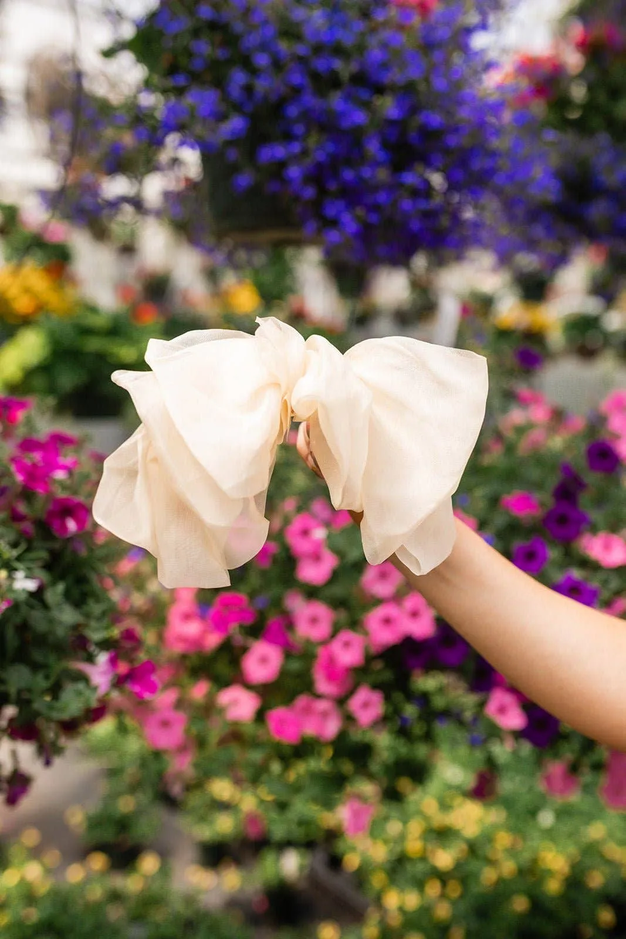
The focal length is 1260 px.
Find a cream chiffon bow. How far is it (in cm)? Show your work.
Position in the image: (240, 432)
Edges: (105, 469), (483, 418)
Apparent size = √((483 − 105)² + (469 − 418)²) = 381 px
Actual size ≈ 25.0 cm
Depth = focal length × actual size ÷ apparent size = 1260 × 25.0 ÷ 381 = 82.7 cm
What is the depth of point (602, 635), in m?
0.898
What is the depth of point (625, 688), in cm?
89.1
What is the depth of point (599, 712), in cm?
89.5
